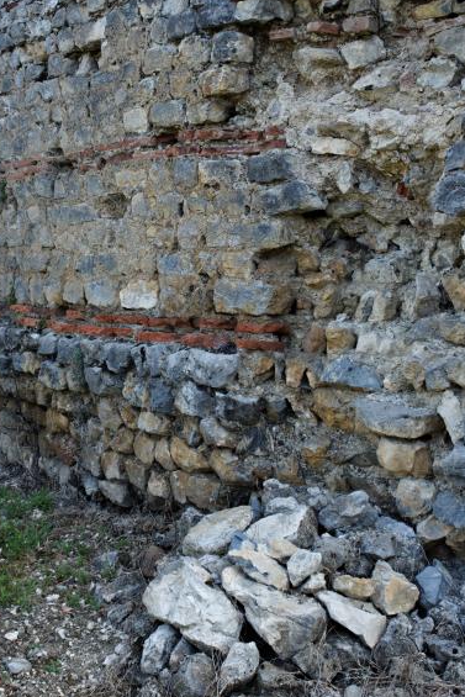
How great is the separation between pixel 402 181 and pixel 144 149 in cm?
158

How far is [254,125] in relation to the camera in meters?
4.22

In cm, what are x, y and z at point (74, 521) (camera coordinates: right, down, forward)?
(-96, 104, 508)

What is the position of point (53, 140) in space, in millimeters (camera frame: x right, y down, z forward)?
(-1235, -1440, 5536)

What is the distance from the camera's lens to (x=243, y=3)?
4097mm

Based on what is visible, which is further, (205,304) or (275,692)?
(205,304)

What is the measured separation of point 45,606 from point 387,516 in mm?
1735

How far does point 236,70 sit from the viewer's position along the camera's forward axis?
13.7 feet

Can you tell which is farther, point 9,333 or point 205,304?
point 9,333

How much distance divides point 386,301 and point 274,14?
5.05 ft

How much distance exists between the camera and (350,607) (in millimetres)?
3293

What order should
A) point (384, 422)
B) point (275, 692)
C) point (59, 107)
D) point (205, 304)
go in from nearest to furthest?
point (275, 692) → point (384, 422) → point (205, 304) → point (59, 107)

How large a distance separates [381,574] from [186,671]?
0.84m

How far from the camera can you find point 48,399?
221 inches

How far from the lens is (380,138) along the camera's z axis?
3.82 m

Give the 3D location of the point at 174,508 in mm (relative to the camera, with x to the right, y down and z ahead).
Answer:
(-331, 889, 4730)

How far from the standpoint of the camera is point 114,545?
467 centimetres

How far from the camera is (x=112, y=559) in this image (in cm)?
447

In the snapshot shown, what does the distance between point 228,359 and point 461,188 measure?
4.72 ft

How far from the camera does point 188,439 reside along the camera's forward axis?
4.48 m

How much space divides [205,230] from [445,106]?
139 centimetres

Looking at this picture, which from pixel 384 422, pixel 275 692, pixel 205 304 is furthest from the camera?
pixel 205 304

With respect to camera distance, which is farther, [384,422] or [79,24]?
[79,24]
